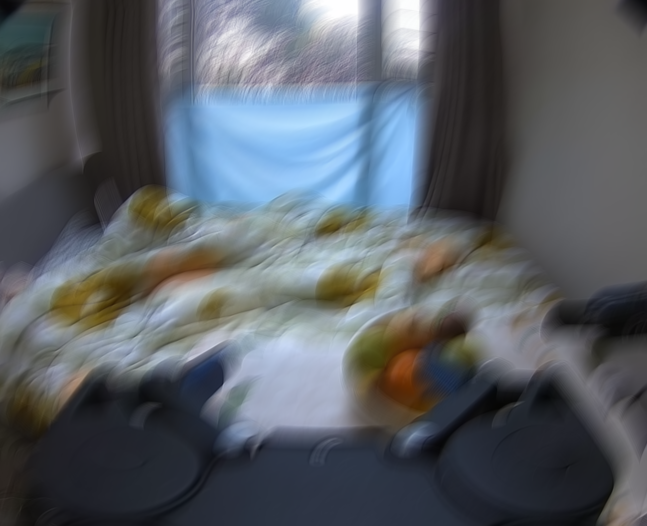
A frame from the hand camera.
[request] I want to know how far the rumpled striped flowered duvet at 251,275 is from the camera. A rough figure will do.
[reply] 885 mm
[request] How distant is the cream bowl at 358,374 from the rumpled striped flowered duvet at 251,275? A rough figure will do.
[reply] 605 mm
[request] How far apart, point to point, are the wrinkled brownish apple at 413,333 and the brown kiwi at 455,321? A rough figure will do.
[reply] 69 mm
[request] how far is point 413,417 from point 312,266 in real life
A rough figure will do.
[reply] 603 mm
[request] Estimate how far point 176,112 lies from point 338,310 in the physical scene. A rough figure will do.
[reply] 1299 mm
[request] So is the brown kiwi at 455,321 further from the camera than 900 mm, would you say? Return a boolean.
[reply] false
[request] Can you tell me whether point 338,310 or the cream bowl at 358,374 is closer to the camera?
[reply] the cream bowl at 358,374
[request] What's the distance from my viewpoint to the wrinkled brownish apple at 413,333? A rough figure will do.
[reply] 367 mm
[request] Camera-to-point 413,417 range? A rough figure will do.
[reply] 325 mm
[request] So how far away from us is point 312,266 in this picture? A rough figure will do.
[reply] 874 mm
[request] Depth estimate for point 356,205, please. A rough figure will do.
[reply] 1556 mm
